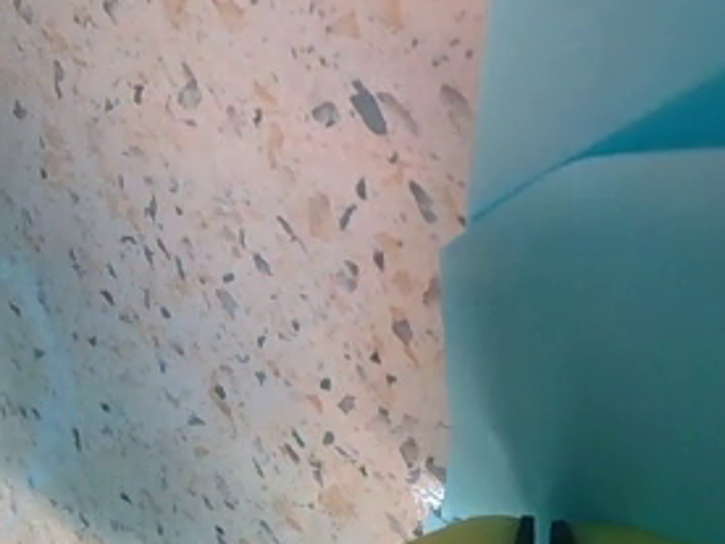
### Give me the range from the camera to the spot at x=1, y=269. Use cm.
16.6 centimetres

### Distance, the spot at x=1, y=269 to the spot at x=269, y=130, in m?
0.078 metres

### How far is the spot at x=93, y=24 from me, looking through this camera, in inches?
4.7 inches

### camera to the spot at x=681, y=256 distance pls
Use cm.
7.0 centimetres

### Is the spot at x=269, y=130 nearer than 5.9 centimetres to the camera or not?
no

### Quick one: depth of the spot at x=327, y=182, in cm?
9.9 centimetres

